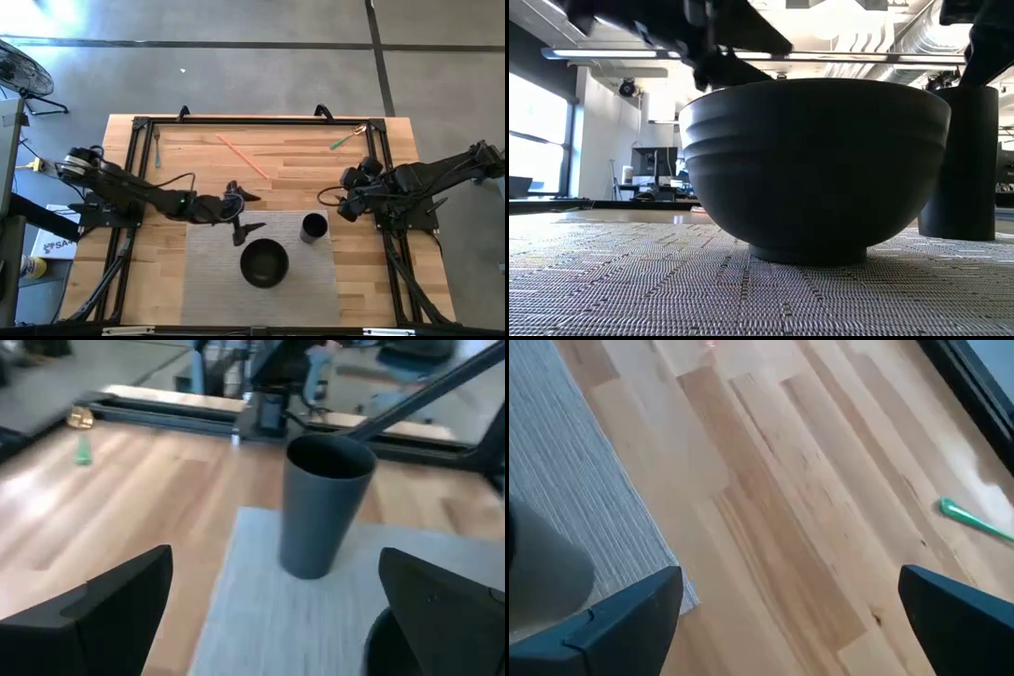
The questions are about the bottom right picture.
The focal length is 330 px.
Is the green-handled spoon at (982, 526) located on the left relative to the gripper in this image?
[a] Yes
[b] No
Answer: b
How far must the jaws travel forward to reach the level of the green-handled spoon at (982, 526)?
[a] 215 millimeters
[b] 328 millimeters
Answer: a
